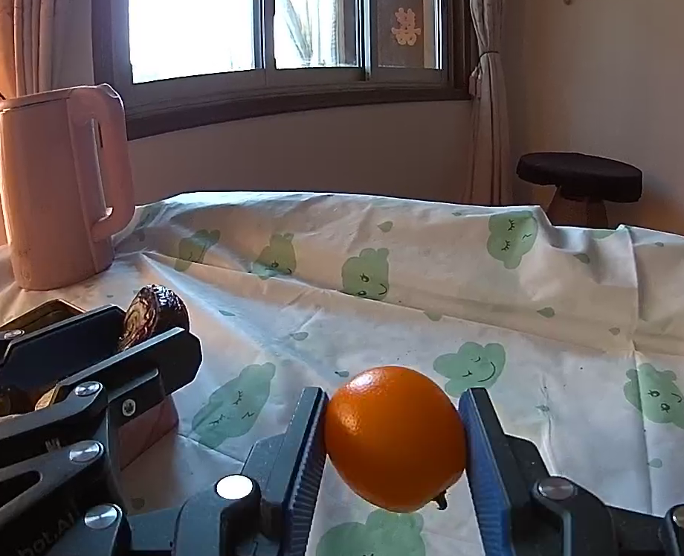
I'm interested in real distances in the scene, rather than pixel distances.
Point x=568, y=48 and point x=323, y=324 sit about 2.37 m from each other.
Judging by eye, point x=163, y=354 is 0.13 m from the camera.
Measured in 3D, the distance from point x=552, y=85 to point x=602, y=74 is 0.29 m.
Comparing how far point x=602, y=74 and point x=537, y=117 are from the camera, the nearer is point x=602, y=74.
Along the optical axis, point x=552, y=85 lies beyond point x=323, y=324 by 1.76 m.
